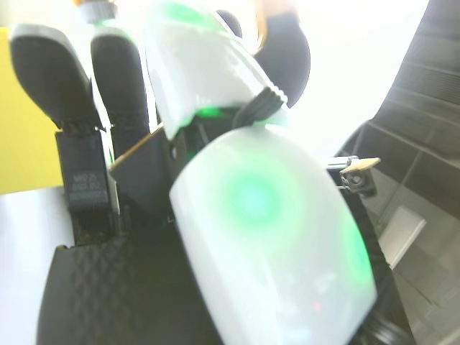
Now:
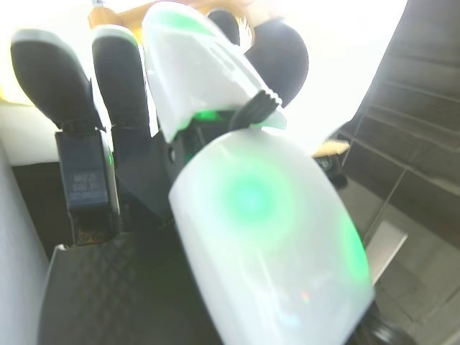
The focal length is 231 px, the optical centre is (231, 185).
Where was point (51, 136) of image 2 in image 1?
hidden
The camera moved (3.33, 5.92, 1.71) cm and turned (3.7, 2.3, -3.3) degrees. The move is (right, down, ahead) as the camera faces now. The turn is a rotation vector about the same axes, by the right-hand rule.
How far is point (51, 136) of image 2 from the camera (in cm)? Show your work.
In image 1: hidden, so can't triangulate
Estimated depth ≈ 36.0 cm
